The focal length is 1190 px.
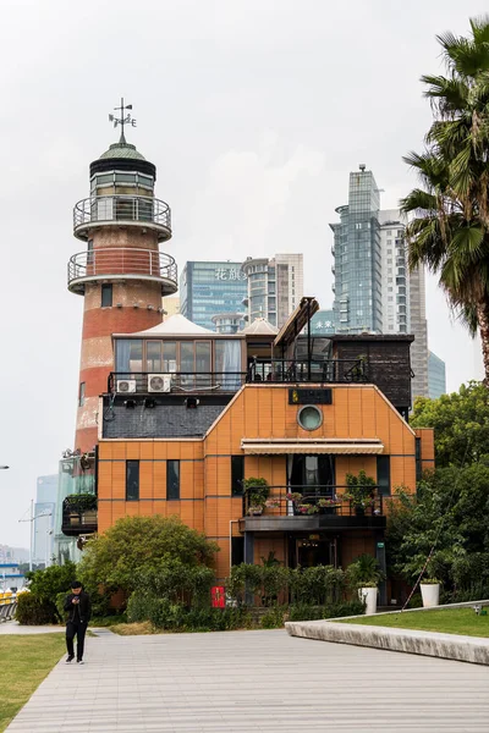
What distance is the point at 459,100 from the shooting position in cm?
2981

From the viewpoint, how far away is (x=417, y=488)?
1601 inches

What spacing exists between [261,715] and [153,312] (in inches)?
2141

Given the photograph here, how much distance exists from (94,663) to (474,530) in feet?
61.2

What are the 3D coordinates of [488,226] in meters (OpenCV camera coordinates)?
(5.81, -3.34, 28.33)

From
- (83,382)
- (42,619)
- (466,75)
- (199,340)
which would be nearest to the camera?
(466,75)

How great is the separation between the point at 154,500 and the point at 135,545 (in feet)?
12.1

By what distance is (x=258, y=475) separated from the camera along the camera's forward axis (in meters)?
40.5

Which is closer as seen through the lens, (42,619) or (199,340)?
(42,619)

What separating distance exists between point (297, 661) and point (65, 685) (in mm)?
4887

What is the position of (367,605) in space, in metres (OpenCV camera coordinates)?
(3.56, 6.93, 34.47)

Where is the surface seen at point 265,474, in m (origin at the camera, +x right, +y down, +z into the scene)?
(0.73, 3.69, 40.56)

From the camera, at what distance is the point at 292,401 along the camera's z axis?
41.0 metres

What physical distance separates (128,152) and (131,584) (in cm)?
3828

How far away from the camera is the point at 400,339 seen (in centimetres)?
4781

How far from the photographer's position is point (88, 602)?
2331cm

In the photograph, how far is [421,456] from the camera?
4303cm

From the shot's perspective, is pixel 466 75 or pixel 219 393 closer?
pixel 466 75

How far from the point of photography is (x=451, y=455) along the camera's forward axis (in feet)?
186

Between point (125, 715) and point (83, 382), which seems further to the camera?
point (83, 382)

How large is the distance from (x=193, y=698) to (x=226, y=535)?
24.5 meters

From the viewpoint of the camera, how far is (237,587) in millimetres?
33594

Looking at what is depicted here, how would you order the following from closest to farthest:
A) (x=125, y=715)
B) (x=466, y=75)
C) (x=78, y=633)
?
(x=125, y=715) < (x=78, y=633) < (x=466, y=75)
